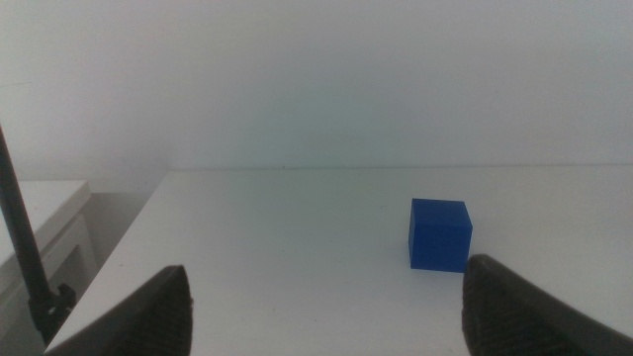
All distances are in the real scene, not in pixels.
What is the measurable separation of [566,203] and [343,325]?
34.5 centimetres

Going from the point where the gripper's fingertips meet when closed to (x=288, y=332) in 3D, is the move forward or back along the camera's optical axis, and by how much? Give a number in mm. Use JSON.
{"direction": "forward", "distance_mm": 241}

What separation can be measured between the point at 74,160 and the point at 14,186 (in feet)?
0.775

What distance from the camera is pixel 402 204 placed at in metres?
0.552

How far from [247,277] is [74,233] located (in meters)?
0.301

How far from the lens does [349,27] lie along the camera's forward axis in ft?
1.860

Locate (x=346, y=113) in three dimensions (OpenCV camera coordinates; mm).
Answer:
(42, -89, 613)

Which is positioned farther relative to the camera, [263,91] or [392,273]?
[263,91]

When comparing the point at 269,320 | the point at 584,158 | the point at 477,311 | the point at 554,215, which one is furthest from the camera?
the point at 584,158

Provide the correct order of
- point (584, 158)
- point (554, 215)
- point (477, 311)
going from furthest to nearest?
1. point (584, 158)
2. point (554, 215)
3. point (477, 311)

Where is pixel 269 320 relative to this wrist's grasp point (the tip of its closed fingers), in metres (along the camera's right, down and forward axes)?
(-0.043, 0.087, 0.253)

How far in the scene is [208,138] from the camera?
0.630 metres

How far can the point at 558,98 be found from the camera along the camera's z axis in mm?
601

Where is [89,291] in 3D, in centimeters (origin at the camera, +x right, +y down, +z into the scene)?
(-20.7, 10.4, 41.3)

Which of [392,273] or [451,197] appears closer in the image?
[392,273]

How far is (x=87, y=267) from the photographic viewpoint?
62.6 centimetres

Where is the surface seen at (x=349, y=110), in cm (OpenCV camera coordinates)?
(4.6, -9.3, 61.1)

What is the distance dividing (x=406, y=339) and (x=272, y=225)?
212mm

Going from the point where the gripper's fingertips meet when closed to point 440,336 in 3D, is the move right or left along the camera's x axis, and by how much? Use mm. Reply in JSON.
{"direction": "right", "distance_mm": 94}

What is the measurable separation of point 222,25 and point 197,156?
0.610 ft

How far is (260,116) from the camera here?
61.5 centimetres

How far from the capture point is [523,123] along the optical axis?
617 mm

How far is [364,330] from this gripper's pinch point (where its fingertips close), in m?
0.260

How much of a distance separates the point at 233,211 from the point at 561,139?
45.8cm

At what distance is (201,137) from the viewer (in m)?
0.630

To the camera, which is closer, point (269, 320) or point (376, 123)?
point (269, 320)

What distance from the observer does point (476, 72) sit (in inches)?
23.17
